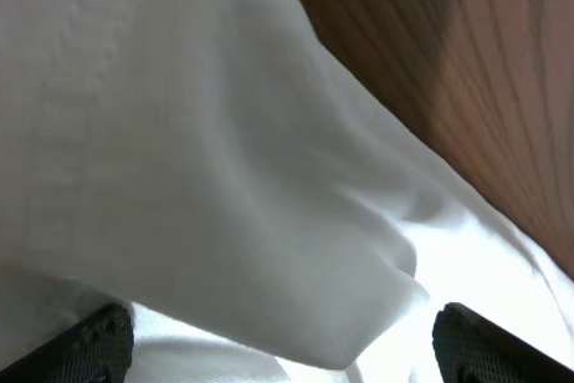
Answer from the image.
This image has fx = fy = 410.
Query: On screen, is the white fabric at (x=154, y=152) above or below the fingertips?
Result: The white fabric at (x=154, y=152) appears above the fingertips in the picture.
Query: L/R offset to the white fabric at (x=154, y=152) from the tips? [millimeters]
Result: Around 25 mm left.
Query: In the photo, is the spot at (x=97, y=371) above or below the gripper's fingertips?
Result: The spot at (x=97, y=371) appears below the gripper's fingertips in the photo.
